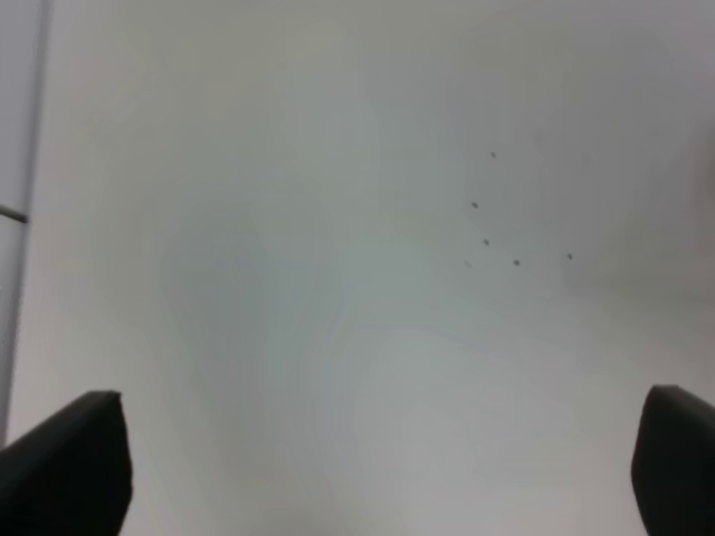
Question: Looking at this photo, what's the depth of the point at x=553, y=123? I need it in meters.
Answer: around 0.426 meters

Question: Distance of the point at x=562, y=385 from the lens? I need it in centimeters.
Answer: around 41.3 centimeters

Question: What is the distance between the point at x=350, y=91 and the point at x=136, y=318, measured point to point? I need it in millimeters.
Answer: around 209 millimeters

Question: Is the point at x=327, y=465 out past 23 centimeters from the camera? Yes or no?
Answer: yes

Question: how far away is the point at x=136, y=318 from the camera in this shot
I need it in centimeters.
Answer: around 46.0 centimeters

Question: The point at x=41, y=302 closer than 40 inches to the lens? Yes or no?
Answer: yes

